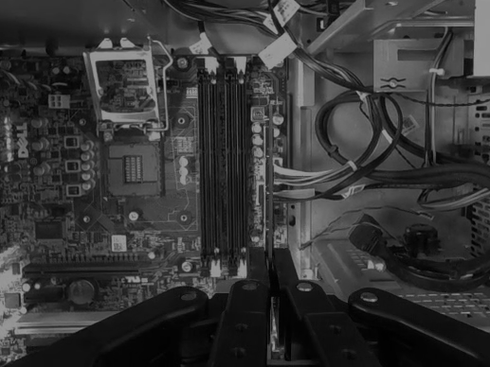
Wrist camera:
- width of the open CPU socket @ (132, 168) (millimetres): 40
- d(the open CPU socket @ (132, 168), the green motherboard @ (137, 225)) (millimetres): 45
